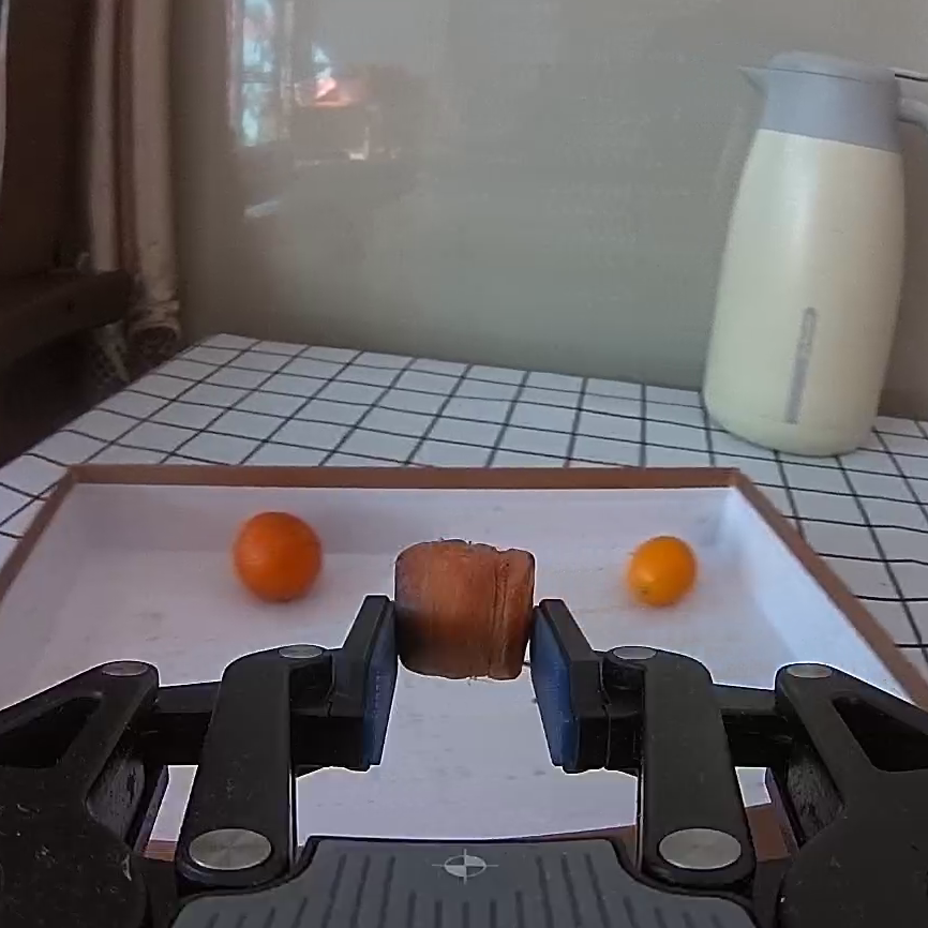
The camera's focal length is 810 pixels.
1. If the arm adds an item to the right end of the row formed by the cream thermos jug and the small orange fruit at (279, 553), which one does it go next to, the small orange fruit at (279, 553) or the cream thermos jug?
the cream thermos jug
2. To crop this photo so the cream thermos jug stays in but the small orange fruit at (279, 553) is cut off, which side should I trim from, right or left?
left
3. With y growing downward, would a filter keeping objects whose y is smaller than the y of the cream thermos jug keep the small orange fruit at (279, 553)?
no
